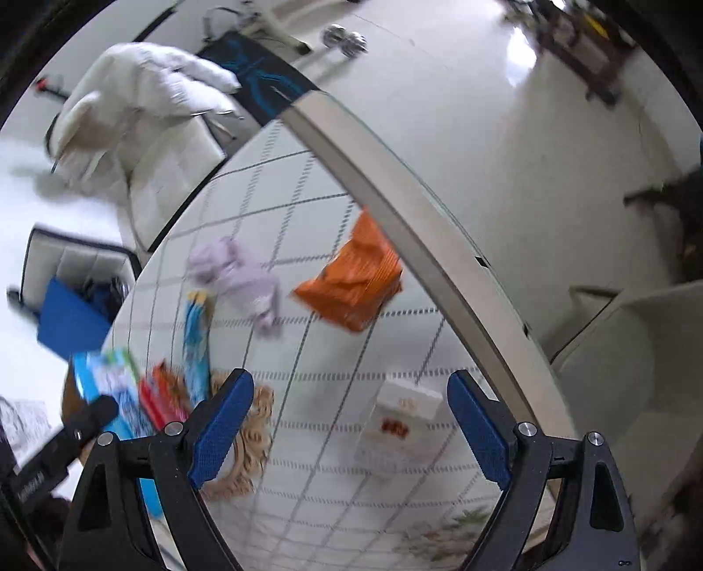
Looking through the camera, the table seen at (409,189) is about 0.238 meters away.
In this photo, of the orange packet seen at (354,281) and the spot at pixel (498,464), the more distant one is the orange packet seen at (354,281).
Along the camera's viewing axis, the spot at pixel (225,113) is 0.750 meters out.
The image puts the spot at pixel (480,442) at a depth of 0.079 meters.
